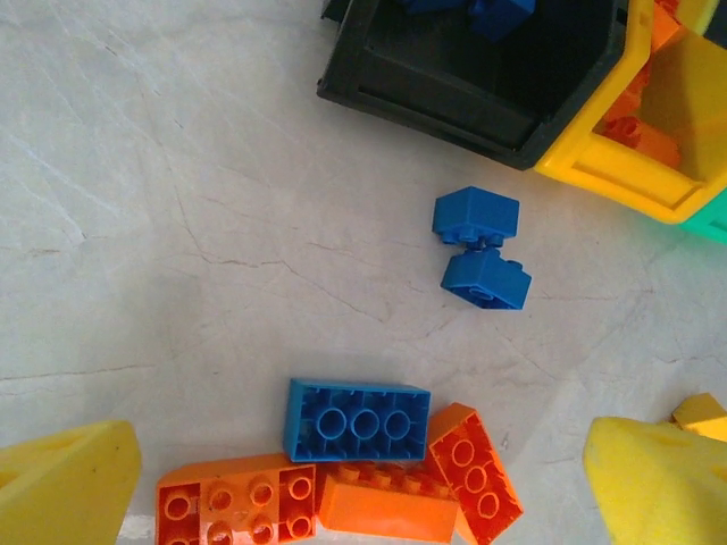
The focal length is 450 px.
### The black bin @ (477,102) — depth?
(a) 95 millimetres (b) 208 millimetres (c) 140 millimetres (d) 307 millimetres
(b) 208 millimetres

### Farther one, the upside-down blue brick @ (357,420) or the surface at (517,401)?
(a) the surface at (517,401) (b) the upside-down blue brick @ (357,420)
(a) the surface at (517,401)

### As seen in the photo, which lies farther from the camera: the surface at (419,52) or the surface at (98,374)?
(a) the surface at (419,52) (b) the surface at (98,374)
(a) the surface at (419,52)

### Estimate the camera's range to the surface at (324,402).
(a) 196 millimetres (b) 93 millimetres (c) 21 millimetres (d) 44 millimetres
(a) 196 millimetres

